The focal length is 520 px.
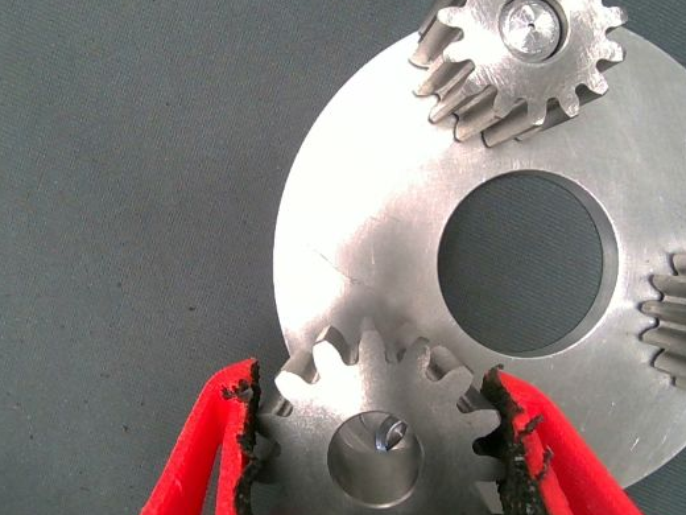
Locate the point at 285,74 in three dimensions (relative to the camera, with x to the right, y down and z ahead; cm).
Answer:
(-1.6, -5.0, 14.1)

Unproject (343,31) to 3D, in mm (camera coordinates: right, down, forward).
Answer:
(0, -63, 143)

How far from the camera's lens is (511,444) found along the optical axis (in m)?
0.08

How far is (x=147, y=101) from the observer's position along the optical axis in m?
0.14

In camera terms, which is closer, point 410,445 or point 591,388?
point 410,445

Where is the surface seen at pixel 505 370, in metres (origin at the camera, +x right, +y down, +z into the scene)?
(0.044, 0.031, 0.142)

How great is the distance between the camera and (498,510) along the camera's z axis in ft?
0.28

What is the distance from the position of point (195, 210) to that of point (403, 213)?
5.6 centimetres

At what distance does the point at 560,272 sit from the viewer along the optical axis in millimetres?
148

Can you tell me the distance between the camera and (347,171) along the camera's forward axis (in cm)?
13.5

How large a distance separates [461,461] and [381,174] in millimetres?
77

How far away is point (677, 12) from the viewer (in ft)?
0.50

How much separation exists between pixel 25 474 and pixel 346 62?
14.3 centimetres

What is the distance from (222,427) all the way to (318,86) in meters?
0.10

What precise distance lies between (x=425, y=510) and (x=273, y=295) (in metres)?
0.07

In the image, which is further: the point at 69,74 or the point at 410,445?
the point at 69,74

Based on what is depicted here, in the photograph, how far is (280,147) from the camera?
14.1cm

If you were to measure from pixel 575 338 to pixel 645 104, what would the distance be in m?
0.07

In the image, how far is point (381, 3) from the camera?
144 mm

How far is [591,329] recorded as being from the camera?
0.14m
